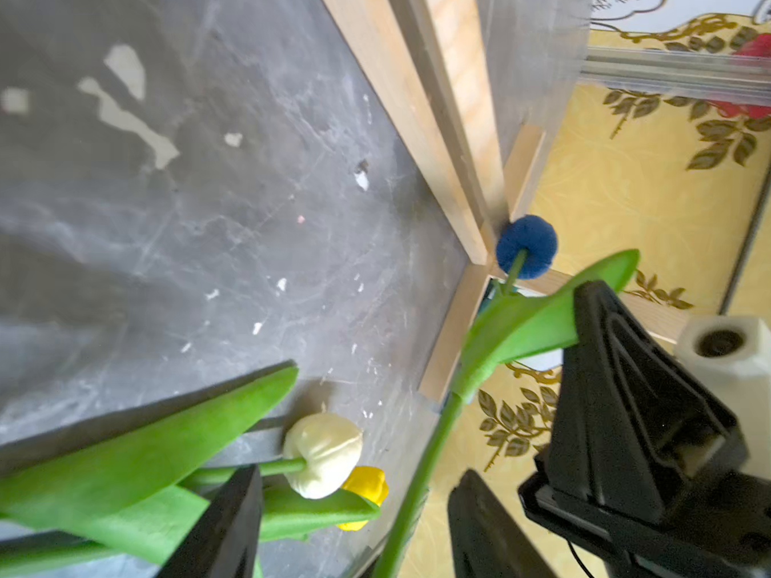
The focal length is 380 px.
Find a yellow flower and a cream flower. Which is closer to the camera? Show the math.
Yellow flower: pixel (368, 482), depth ≈ 23.8 cm
Cream flower: pixel (322, 437), depth ≈ 17.3 cm
Depths: 17.3 < 23.8
Closer: cream flower
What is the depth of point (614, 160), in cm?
63.0
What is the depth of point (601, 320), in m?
0.135
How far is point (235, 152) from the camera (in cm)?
10.9
